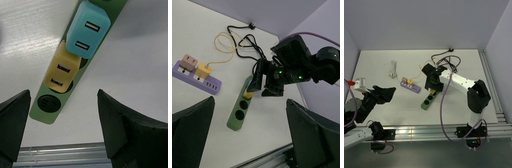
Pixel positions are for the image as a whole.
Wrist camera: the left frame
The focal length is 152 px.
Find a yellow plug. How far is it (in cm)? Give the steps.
Position in the image: (62, 72)
Edge pixels: (51, 61), (75, 73)
Apparent size = √((75 − 51)² + (73 − 61)²) = 27 px
Physical size ≈ 2.6 cm
Depth = focal length × physical size / apparent size = 152 × 2.6 / 27 = 14.6 cm
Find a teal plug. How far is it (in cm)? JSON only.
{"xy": [88, 29], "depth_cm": 12.3}
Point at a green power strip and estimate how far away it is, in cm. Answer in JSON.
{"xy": [43, 116], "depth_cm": 25.4}
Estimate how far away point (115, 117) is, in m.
0.09
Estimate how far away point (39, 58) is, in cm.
22.7
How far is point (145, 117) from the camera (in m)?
0.08
